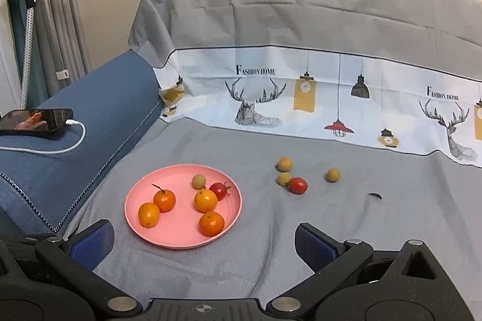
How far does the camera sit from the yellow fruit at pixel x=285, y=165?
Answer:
about 21.6 in
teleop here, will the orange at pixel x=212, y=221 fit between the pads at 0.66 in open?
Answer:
no
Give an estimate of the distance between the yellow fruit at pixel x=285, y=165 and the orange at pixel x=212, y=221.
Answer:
about 8.5 in
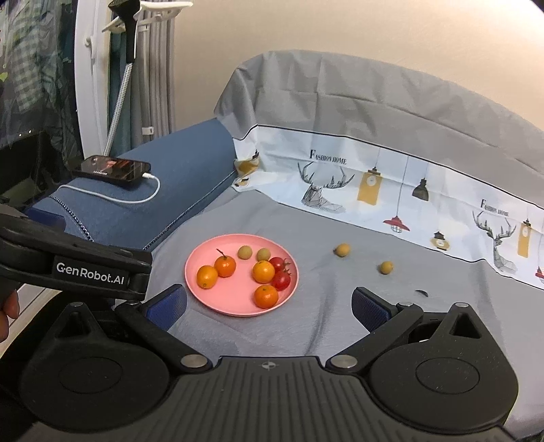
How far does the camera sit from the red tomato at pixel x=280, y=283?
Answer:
about 16.7 in
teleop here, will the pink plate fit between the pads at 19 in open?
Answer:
yes
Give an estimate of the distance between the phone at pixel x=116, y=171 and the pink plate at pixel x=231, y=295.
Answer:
about 12.0 in
